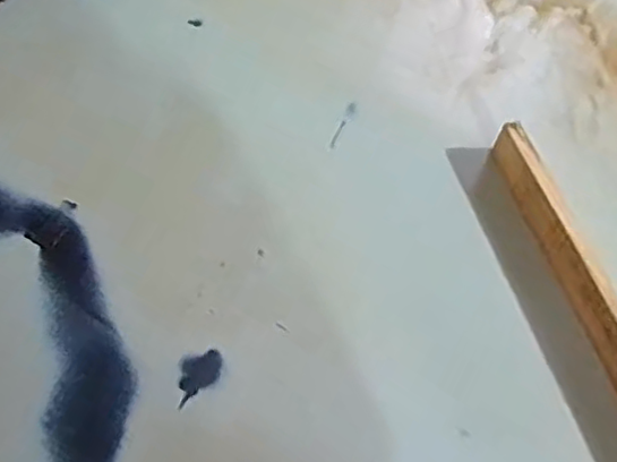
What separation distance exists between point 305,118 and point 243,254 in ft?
0.542

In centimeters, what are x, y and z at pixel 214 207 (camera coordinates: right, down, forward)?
(-9.1, -2.3, 64.7)

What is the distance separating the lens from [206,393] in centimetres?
58.1

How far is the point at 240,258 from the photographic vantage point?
63.2 centimetres

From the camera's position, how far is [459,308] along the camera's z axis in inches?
25.35

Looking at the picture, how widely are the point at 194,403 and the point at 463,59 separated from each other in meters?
0.473

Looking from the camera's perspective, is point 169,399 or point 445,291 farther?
point 445,291

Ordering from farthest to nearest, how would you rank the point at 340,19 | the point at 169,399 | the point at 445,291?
the point at 340,19 → the point at 445,291 → the point at 169,399

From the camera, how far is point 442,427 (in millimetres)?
606

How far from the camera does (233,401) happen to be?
0.584 meters

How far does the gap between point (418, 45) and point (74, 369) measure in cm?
50.8

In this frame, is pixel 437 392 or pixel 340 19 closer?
pixel 437 392

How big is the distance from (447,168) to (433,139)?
0.036 m

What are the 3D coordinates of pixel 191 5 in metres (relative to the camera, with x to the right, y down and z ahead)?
(-0.138, -0.270, 0.766)

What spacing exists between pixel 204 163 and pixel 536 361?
328 millimetres

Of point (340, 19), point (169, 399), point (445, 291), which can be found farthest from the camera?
point (340, 19)

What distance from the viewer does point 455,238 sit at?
0.676m

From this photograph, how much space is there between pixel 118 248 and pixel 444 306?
295 mm

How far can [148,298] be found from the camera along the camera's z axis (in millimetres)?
607

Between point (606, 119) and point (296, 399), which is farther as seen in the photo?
point (606, 119)

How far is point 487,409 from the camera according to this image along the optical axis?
0.611 meters

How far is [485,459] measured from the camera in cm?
59.8

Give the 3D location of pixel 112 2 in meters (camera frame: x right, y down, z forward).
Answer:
(-0.230, -0.269, 0.742)
